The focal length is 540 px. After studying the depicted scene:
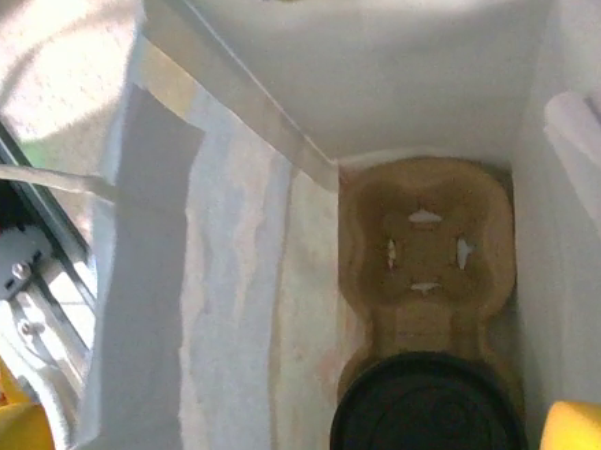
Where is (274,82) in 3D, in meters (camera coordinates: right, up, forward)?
(-0.011, 0.060, 0.226)

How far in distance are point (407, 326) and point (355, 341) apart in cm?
3.4

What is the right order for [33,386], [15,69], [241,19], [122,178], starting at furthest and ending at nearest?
[15,69], [33,386], [241,19], [122,178]

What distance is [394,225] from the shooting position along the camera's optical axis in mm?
364

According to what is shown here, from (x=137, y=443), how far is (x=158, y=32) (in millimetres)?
120

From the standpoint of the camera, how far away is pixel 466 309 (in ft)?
1.045

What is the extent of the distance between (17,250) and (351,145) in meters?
0.319

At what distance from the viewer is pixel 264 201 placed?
0.245 m

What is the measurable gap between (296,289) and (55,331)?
0.263m

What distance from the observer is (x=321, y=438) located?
295mm

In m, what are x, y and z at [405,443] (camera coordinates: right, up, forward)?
(0.047, -0.097, 0.236)

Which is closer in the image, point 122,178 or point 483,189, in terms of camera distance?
point 122,178

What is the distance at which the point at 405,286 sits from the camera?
357 millimetres

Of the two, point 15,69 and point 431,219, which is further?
point 15,69

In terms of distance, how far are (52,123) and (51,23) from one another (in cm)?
10.3

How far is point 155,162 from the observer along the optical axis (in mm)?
164

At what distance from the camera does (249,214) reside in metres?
0.230

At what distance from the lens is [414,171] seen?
1.087ft

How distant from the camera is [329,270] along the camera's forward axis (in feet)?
1.058

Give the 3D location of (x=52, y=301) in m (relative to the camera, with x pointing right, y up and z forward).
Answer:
(-0.209, -0.065, 0.445)

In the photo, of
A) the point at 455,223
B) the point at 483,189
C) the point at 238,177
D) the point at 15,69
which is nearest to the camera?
the point at 238,177

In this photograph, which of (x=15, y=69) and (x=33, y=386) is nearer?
(x=33, y=386)

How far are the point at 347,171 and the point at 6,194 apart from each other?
311 millimetres
